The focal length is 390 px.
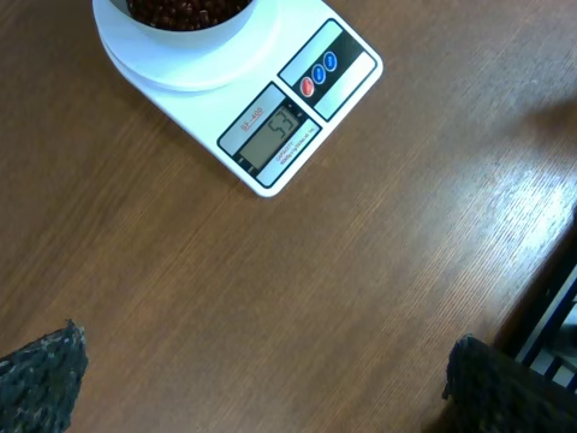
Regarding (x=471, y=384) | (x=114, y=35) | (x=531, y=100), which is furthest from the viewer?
(x=531, y=100)

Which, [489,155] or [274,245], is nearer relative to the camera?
[274,245]

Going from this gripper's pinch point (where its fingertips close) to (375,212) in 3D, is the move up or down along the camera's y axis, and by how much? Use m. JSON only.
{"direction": "up", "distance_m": 0.037}

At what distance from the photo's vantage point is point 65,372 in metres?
0.085

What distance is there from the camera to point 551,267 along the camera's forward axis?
340 millimetres

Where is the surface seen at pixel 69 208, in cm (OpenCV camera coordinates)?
(-17.8, -0.6, 30.8)

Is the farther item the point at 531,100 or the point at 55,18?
the point at 531,100

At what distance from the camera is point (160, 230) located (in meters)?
0.312

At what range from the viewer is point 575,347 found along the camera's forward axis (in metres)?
0.308

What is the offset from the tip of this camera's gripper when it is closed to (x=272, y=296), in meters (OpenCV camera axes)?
(-0.009, 0.031, 0.221)

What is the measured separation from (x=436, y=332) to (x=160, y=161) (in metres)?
0.268

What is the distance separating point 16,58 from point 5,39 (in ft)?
0.064

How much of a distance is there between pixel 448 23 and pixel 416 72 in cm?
5.7

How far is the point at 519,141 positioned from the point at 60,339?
37.7cm

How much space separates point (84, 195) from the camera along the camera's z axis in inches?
12.19

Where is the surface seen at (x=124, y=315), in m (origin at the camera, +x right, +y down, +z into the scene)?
(-0.130, 0.079, 0.304)

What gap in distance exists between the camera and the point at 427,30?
0.349m

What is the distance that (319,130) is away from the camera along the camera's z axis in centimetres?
31.5

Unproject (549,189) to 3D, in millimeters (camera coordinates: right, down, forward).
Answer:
(227, -24, 346)

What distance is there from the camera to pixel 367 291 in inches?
12.73

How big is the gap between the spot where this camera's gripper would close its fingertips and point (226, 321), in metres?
0.226

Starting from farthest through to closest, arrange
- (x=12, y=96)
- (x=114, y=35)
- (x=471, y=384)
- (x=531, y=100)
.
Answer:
(x=531, y=100), (x=12, y=96), (x=114, y=35), (x=471, y=384)

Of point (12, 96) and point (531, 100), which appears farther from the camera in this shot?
point (531, 100)

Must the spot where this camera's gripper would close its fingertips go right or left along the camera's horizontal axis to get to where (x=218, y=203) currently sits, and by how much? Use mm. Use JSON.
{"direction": "left", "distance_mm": 53}

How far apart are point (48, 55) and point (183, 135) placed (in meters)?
0.132

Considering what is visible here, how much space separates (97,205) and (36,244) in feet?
0.188

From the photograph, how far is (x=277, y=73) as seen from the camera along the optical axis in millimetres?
310
